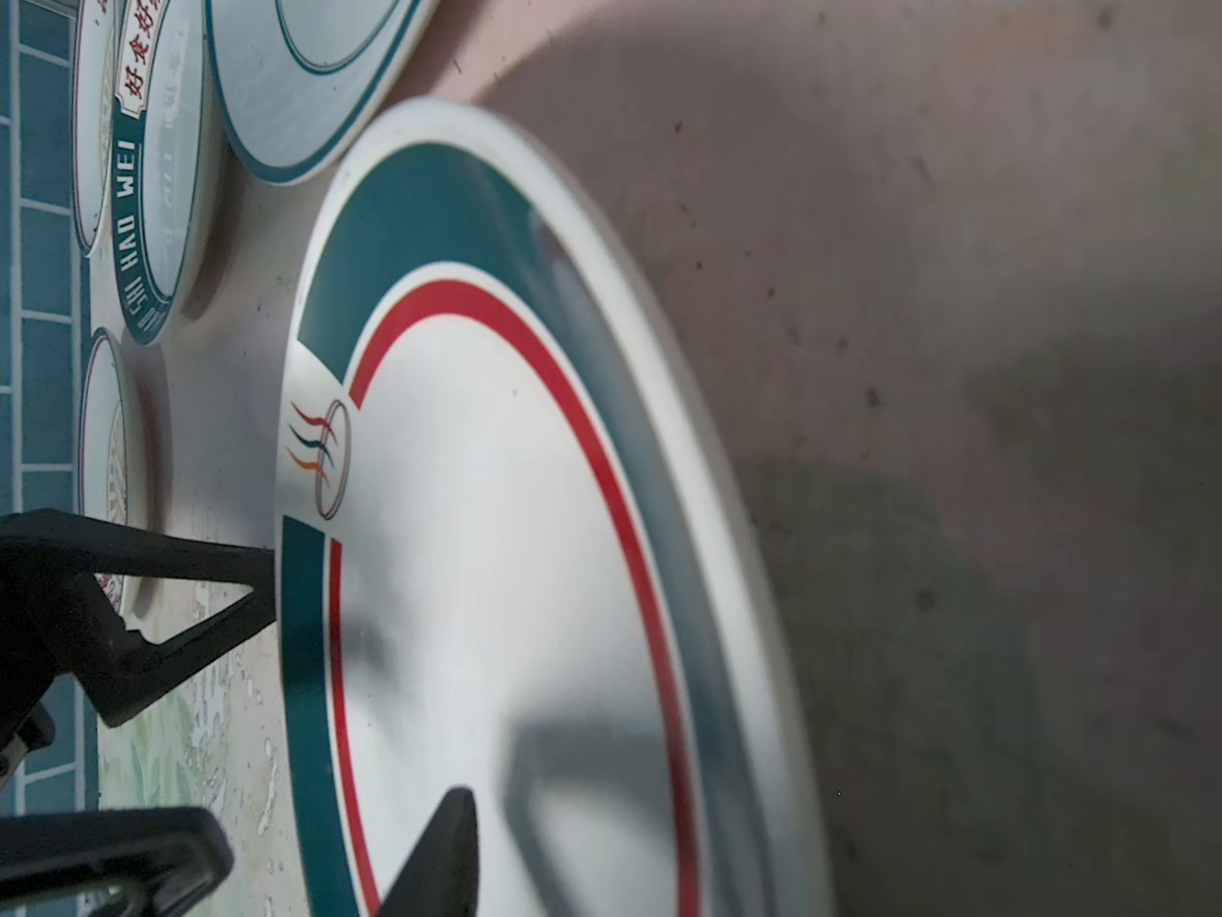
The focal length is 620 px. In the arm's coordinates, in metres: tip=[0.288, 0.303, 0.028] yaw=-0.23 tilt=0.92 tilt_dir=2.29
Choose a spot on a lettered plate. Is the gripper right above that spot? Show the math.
Lettered plate: pixel (454, 329)
Spot straight below the gripper: (587, 797)
Gap right in the picture ~ -0.021 m
Gap up in the picture ~ 0.070 m
Picture right, in the arm's axes = (cos(yaw), sin(yaw)) = (cos(-0.23), sin(-0.23)) = (0.974, -0.228)
Picture up, in the arm's axes = (-sin(yaw), cos(yaw)) = (0.228, 0.974)
Move = gap right * picture right + gap up * picture up = -0.021 * (0.974, -0.228) + 0.070 * (0.228, 0.974) = (-0.004, 0.073) m
Goal = tip + move = (0.288, 0.303) + (-0.004, 0.073) = (0.284, 0.376) m
Distance to move = sqrt((-0.004)**2 + 0.073**2) = 0.073 m
Lined up (within 0.02 m)? 0.073 >= 0.02, so no
